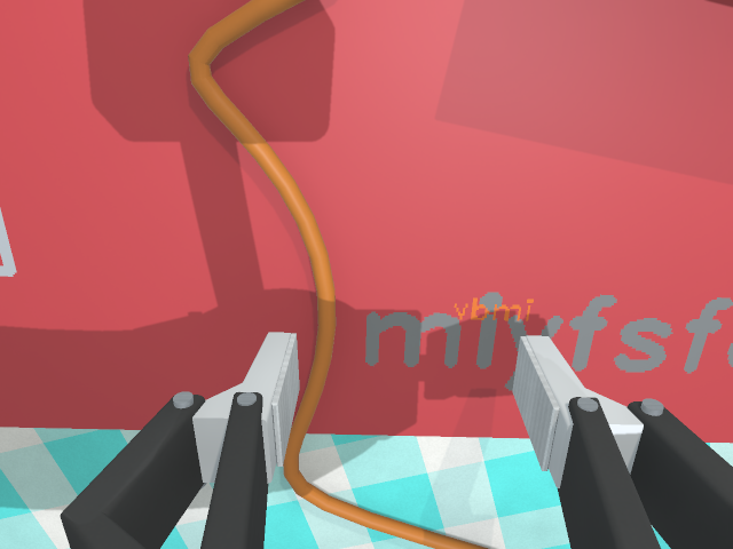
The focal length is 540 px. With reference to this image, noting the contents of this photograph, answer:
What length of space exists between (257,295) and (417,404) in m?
0.070

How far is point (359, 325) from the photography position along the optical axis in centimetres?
18.1

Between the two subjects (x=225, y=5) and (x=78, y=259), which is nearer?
(x=225, y=5)

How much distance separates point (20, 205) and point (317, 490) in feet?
0.469

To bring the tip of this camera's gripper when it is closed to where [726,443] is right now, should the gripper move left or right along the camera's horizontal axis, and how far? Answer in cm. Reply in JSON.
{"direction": "right", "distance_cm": 12.3}

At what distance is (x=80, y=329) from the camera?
18.2 centimetres

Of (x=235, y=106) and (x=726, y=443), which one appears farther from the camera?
(x=726, y=443)

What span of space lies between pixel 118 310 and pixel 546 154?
0.478 feet

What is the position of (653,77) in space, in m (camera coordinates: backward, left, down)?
(-0.150, -0.080, -0.055)

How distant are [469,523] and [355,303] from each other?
11.0 cm

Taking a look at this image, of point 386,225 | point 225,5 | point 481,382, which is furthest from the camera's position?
point 481,382

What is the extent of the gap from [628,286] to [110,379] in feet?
0.591

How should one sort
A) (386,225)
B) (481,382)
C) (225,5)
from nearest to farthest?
(225,5)
(386,225)
(481,382)

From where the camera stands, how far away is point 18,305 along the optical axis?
0.179 meters

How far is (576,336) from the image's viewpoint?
0.183 metres

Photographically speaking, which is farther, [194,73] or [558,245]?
[558,245]

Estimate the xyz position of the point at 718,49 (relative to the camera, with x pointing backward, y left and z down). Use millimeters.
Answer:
(-147, -96, -62)

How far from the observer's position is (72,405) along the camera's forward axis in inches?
7.67

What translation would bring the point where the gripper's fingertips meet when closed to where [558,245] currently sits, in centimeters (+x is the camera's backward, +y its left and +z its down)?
(-0.6, -4.8, -3.6)

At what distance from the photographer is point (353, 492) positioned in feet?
0.694

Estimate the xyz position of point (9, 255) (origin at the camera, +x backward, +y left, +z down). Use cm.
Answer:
(-17.2, 11.4, -0.6)

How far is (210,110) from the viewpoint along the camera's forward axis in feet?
0.504

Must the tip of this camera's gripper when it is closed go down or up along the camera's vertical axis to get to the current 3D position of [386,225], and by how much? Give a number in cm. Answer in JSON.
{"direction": "up", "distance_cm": 4.2}

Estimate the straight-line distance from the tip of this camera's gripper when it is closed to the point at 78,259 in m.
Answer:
0.110

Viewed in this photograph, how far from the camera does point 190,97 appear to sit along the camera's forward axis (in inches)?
5.99

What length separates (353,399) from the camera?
0.194m

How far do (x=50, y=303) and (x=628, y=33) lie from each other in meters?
0.194
